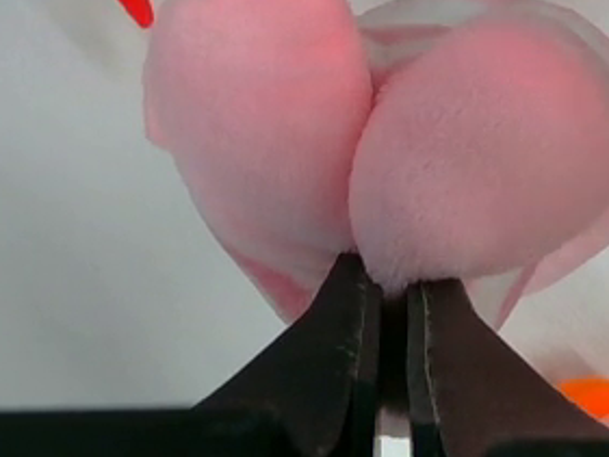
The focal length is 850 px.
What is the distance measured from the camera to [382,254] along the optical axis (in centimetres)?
12.0

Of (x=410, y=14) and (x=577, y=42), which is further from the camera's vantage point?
(x=410, y=14)

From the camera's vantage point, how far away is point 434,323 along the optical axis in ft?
0.337

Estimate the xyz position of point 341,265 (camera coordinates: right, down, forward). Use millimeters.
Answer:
(6, 5, 129)

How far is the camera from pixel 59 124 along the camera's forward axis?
0.494 metres

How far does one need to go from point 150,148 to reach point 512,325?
22.8cm

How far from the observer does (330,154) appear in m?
0.129

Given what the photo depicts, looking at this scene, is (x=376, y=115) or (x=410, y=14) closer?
(x=376, y=115)

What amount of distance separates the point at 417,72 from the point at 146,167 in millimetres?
387

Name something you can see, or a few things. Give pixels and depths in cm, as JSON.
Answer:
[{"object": "pink plush animal", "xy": [423, 133], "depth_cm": 11.4}]

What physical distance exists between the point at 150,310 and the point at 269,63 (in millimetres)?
370

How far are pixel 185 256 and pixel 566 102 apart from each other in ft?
1.277

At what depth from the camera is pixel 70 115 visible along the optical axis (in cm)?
49.4

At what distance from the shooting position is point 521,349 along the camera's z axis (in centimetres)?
47.3

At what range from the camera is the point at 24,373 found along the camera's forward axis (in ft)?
1.576

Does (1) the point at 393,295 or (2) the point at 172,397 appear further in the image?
(2) the point at 172,397

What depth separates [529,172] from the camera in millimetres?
111

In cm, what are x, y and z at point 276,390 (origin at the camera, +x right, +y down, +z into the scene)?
(-0.3, 1.6, 8.5)
